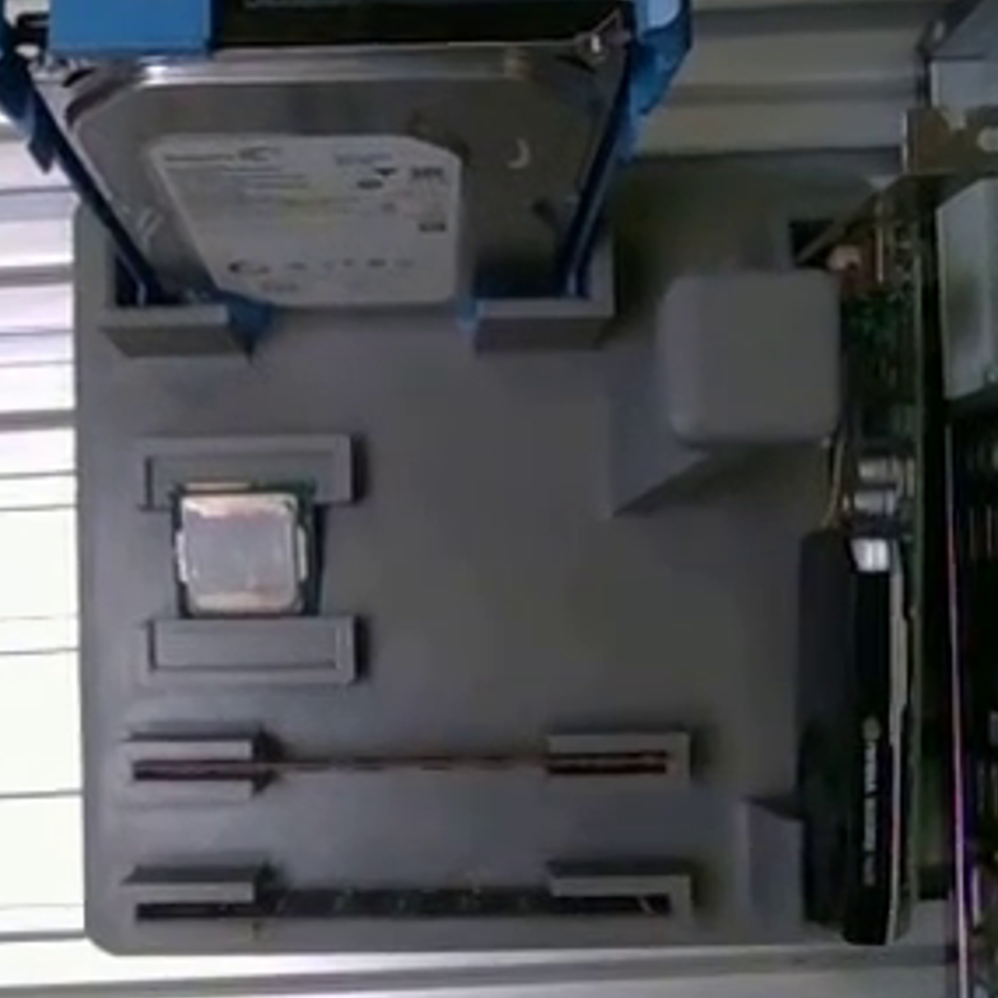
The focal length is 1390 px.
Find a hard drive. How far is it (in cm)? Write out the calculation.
Position in the image: (302, 131)
Edge pixels: (19, 127), (635, 127)
Apparent span = 635 - 19 = 616 px
True span ≈ 11.0 cm
Depth = focal length * true span / apparent span = 1390 * 11.0 / 616 = 24.8 cm
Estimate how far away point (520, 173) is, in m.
0.27
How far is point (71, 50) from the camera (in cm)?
21.6
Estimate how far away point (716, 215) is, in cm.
36.7
